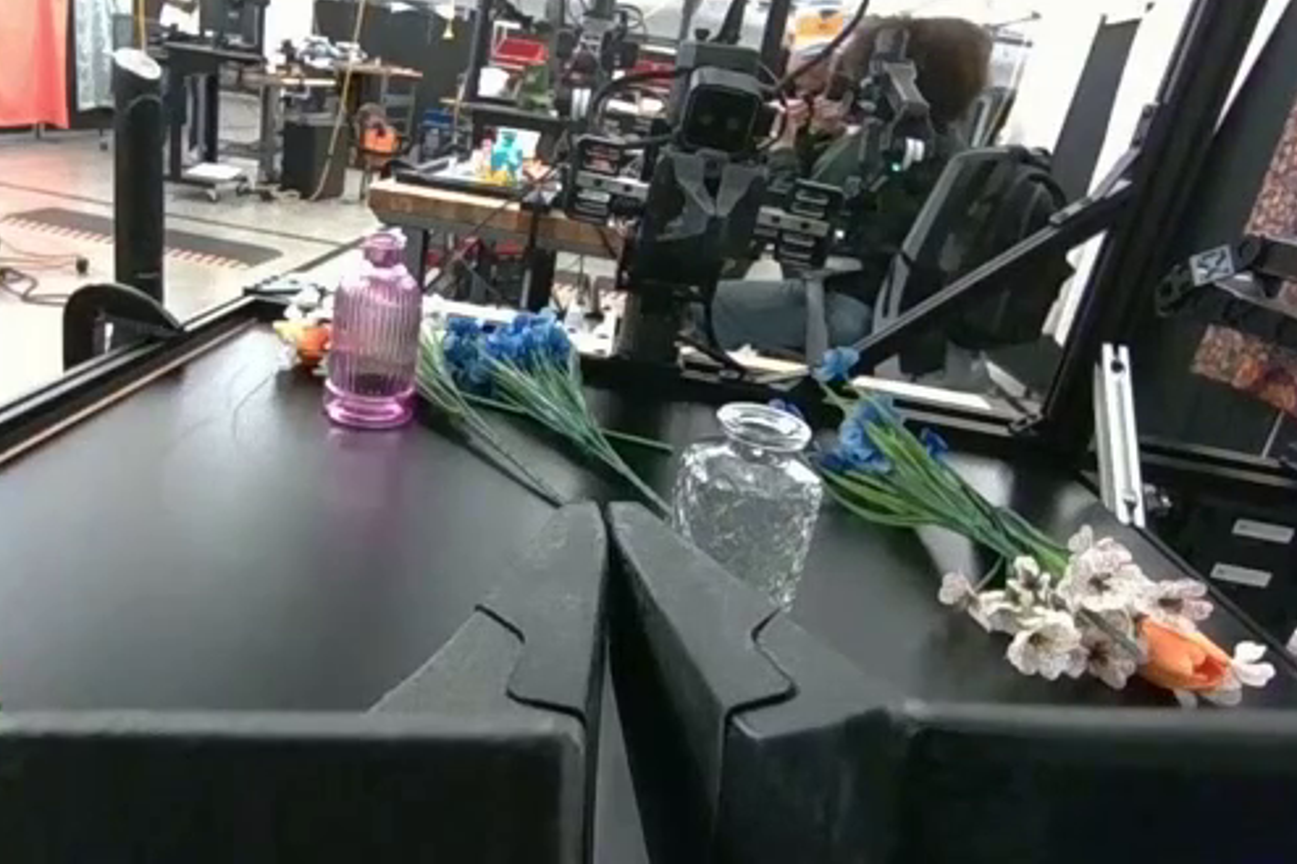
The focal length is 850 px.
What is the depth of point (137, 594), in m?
0.384
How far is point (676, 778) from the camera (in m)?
0.073
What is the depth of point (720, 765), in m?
0.062
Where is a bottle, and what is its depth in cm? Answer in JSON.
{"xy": [379, 298], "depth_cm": 57.9}
